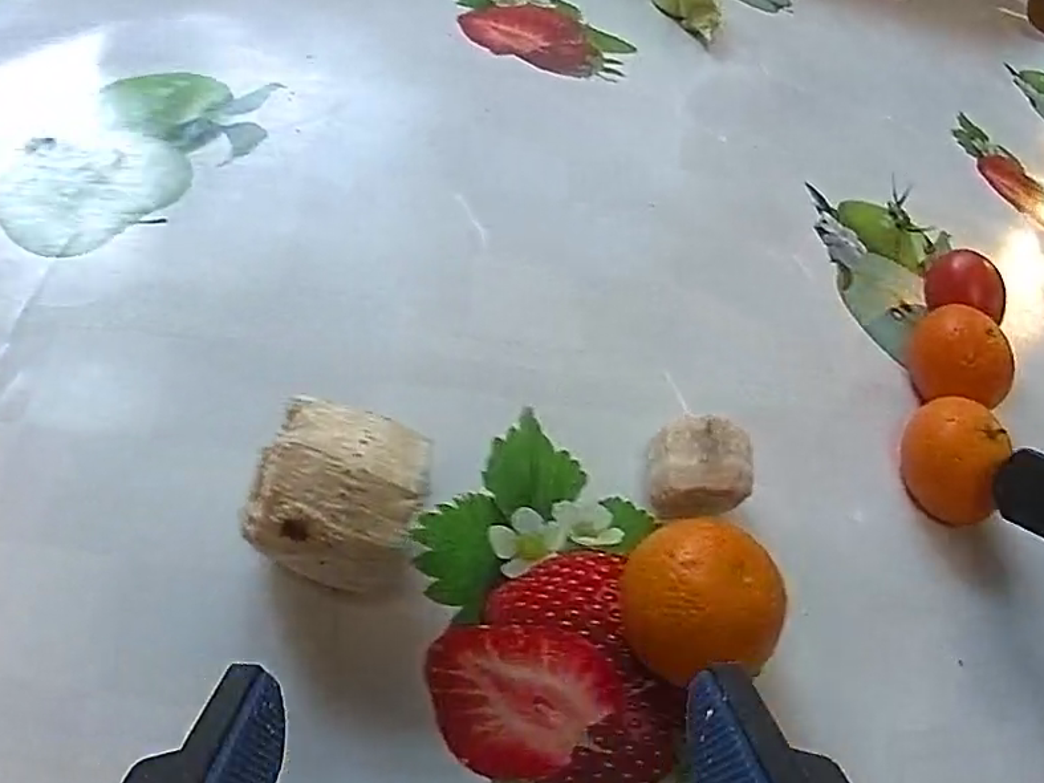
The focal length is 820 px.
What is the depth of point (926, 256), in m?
0.28
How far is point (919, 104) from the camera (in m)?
0.36
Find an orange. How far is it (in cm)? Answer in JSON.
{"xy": [705, 593], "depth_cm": 14.8}
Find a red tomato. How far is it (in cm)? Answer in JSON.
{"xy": [962, 276], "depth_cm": 23.7}
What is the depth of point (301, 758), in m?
0.14
